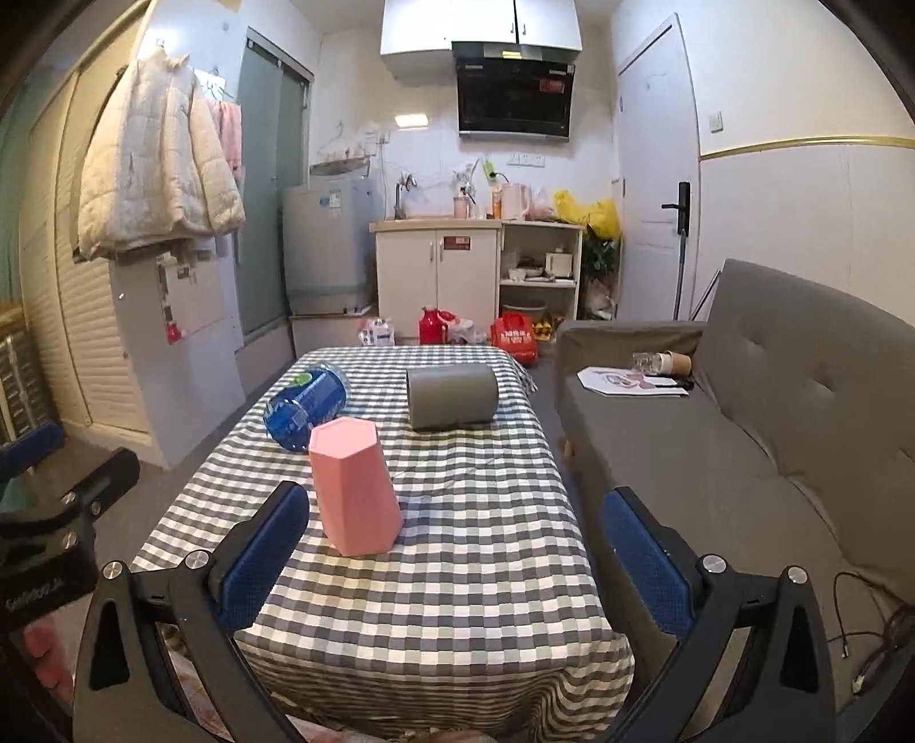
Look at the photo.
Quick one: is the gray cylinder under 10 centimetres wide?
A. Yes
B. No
A. Yes
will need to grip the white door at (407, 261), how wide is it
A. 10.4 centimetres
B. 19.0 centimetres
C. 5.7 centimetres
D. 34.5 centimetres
D. 34.5 centimetres
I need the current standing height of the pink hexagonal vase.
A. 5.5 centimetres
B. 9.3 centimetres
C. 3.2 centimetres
B. 9.3 centimetres
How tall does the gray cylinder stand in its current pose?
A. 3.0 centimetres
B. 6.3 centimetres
B. 6.3 centimetres
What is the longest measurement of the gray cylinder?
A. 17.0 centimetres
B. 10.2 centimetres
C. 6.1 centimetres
B. 10.2 centimetres
